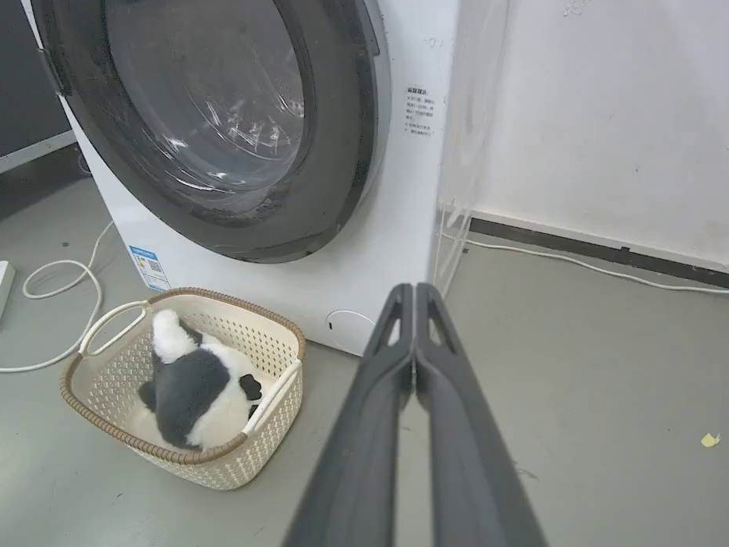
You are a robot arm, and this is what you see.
more distant: the point at 161,322 or the point at 464,310:
The point at 464,310.
closer to viewer the point at 225,423 vs the point at 426,207:
The point at 426,207.
farther item, the point at 271,322 vs the point at 405,185:
The point at 271,322.
camera range to the point at 592,209:
89 centimeters.
